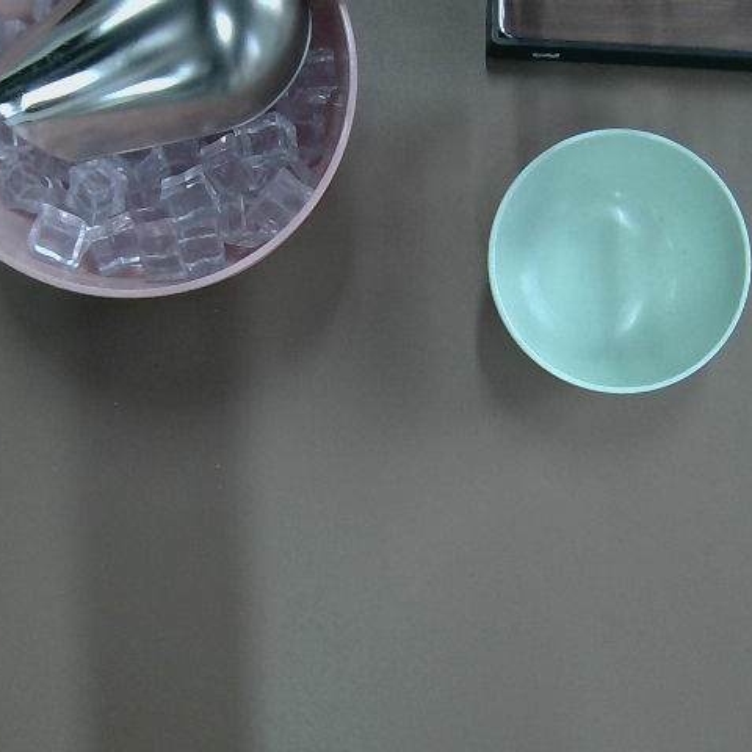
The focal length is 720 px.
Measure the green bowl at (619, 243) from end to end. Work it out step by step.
Physical size ≈ 13.6 cm
Edge pixels: (619, 130), (619, 392)
Size in pixels = 392 - 130 = 262 px
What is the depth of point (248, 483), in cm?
40.9
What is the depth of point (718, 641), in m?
0.419
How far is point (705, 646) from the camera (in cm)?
41.8
